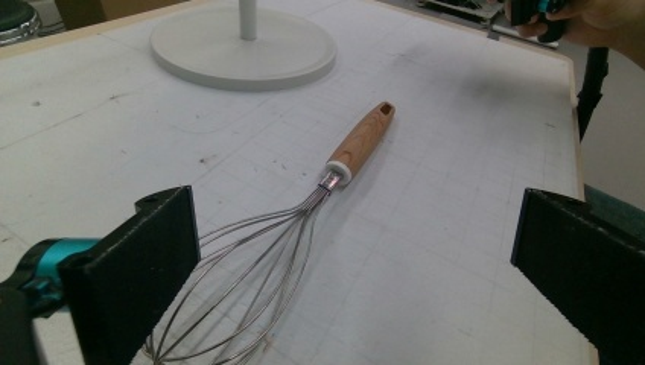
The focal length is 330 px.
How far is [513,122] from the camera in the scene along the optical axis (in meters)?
0.341

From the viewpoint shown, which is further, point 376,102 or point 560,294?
point 376,102

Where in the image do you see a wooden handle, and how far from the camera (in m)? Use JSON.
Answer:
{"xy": [364, 142], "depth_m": 0.248}

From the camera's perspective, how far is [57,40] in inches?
13.69

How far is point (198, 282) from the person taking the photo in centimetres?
17.2

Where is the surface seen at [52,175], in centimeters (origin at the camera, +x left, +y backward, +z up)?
(17.6, -21.3, 0.5)

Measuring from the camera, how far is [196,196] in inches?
8.46

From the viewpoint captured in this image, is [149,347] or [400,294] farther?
[400,294]

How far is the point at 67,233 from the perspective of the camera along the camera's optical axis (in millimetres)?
183

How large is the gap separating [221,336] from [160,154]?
0.474ft

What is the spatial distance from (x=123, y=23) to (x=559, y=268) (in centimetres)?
48.6

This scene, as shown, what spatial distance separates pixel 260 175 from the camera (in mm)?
237

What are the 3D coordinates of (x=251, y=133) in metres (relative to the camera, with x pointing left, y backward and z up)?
(0.058, -0.271, 0.041)

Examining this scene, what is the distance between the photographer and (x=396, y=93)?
1.164ft

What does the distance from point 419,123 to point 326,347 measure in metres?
0.226

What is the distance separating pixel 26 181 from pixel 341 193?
20.2 cm

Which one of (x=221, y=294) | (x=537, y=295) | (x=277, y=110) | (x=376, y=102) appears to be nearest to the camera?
(x=221, y=294)

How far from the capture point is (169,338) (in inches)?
5.94
